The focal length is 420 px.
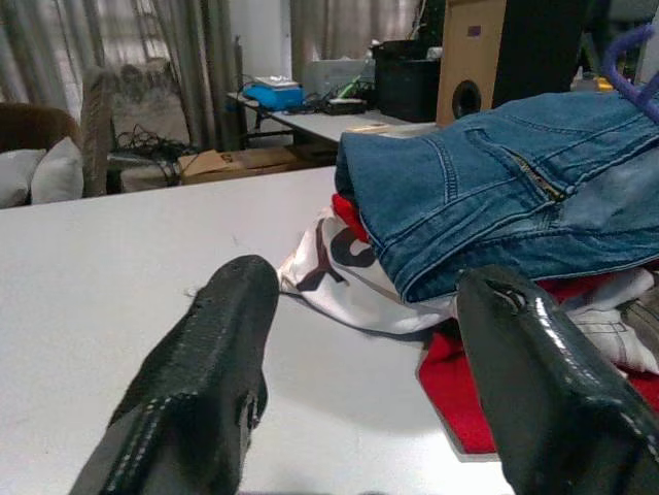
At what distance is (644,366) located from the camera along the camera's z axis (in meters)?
0.292

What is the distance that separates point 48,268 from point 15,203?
97.2 cm

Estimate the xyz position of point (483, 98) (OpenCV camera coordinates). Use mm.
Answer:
(373, -374, 1018)

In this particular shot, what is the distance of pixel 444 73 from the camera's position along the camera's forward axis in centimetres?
112.8

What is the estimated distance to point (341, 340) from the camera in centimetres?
34.9

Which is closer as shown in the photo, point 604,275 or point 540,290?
point 540,290

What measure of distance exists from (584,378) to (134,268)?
0.475 meters

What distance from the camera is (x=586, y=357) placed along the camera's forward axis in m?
0.064

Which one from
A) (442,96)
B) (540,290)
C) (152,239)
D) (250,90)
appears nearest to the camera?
(540,290)

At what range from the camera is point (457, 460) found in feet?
0.808

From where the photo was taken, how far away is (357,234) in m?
0.394

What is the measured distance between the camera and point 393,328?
342 millimetres

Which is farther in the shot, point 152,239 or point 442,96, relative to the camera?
point 442,96

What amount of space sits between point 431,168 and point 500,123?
10.5 cm

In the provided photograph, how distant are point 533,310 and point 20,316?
0.452 metres

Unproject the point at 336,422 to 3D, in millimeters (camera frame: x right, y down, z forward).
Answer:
(3, 113, 273)

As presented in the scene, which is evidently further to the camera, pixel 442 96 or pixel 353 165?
pixel 442 96

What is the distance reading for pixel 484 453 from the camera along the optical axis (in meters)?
0.250

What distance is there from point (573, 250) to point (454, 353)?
0.113m

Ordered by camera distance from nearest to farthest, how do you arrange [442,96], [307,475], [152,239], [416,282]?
[307,475] → [416,282] → [152,239] → [442,96]

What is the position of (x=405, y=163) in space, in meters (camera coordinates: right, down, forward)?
(0.059, -0.070, 0.336)

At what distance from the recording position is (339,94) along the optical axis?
4.947ft

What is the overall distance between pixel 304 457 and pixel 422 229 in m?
0.170
